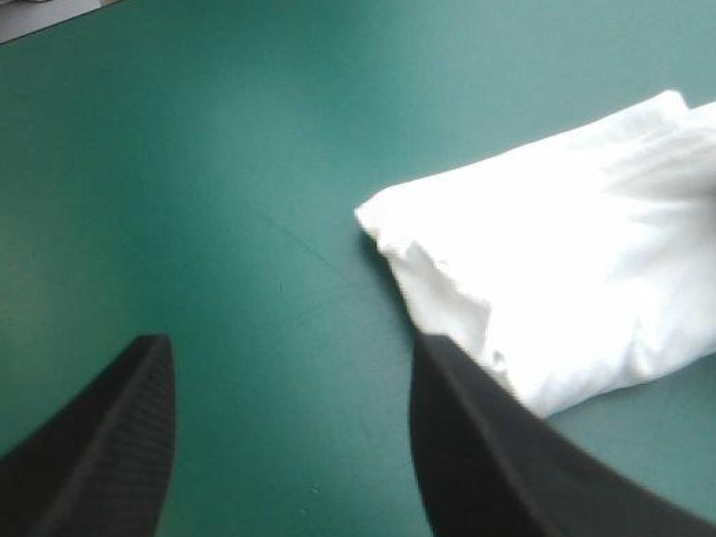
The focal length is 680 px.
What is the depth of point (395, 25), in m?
0.54
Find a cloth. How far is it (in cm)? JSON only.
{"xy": [569, 257], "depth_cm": 42.7}
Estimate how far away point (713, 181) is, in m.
0.43
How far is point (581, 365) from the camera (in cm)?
39.5
